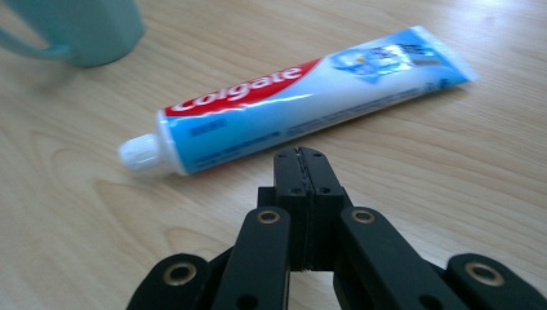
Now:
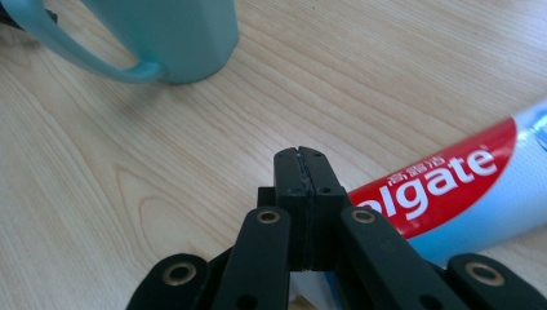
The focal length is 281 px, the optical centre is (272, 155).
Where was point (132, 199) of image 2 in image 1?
[46, 153]
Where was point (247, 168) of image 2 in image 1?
[146, 119]
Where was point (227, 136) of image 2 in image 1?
[131, 99]
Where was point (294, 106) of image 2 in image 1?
[186, 73]
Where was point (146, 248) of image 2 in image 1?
[57, 186]
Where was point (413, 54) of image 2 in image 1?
[277, 31]
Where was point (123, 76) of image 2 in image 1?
[32, 51]
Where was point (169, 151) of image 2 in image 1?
[81, 115]
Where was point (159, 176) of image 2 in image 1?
[71, 134]
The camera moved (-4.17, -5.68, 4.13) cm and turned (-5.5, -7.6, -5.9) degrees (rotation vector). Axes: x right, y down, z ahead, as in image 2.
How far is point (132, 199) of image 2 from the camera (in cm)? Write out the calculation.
Match in image 1: (46, 153)
Lens distortion: small
Without the rotation = (46, 153) rotated by (5.5, 7.6, 5.9) degrees = (103, 108)
Shift in y = 108 - 199 = -91 px
Pixels from centre = 108 - 155 = -47 px
Depth = (focal length * move down - pixels from centre * move ahead) / shift = (281 * (-5.68) - (-47) * 4.13) / (-91) = (-1596.08 - (-194.11)) / (-91) = -1401.97 / (-91) = 15.4 cm
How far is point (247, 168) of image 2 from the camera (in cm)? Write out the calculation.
Match in image 1: (146, 119)
Lens distortion: small
Without the rotation = (146, 119) rotated by (5.5, 7.6, 5.9) degrees = (192, 83)
Shift in y = 83 - 168 = -85 px
Pixels from centre = 83 - 155 = -72 px
Depth = (focal length * move down - pixels from centre * move ahead) / shift = (281 * (-5.68) - (-72) * 4.13) / (-85) = (-1596.08 - (-297.36)) / (-85) = -1298.72 / (-85) = 15.3 cm
